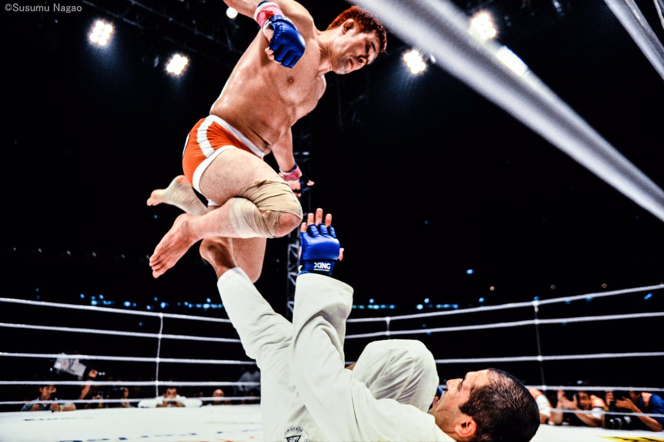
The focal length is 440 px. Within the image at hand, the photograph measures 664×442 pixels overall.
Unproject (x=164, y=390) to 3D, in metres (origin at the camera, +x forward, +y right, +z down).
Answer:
(5.70, -2.15, 2.18)

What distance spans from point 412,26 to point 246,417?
4298mm

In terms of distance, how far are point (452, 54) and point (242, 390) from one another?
5.04m

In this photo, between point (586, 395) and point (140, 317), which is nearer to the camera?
point (586, 395)

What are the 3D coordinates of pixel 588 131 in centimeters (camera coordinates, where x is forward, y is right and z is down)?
(506, 292, -102)

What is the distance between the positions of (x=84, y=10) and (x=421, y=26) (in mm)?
3734

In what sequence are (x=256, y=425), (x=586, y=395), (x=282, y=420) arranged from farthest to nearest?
(x=586, y=395) → (x=256, y=425) → (x=282, y=420)

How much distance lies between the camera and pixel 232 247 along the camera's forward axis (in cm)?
152

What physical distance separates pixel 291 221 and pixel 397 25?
4.42 m

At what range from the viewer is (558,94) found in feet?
16.9

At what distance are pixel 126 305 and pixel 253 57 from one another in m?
4.96

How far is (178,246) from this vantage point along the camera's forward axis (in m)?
1.46

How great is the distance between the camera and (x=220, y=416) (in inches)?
116

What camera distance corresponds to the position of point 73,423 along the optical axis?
2.22 meters

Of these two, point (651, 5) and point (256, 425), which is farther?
point (651, 5)

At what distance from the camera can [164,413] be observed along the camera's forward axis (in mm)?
2986

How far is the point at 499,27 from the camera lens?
462 centimetres

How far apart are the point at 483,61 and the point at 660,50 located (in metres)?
3.22

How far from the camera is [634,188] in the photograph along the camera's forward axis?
4.86 meters

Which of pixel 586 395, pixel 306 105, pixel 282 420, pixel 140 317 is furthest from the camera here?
pixel 140 317

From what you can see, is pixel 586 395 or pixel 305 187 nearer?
pixel 586 395

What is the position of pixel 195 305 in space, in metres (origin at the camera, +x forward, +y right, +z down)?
(6.14, -1.88, 1.17)

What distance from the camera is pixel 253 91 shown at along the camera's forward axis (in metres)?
1.53
